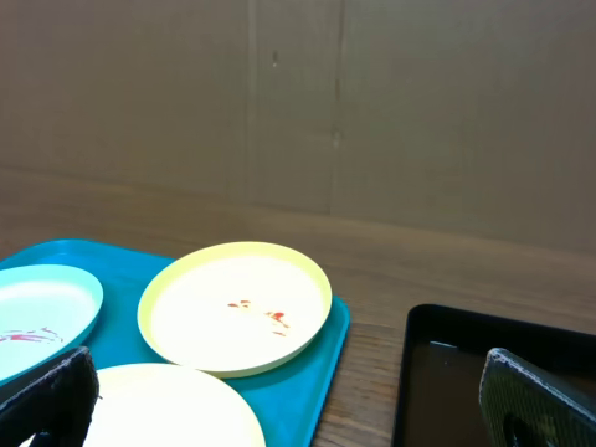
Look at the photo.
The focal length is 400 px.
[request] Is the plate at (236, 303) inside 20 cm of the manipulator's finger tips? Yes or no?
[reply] No
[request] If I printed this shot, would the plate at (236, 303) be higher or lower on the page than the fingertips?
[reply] Higher
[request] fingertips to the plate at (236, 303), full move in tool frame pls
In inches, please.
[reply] Left 2.1 in / down 6.8 in / forward 10.4 in
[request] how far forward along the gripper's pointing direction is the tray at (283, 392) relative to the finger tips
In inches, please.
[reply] Around 6.3 in
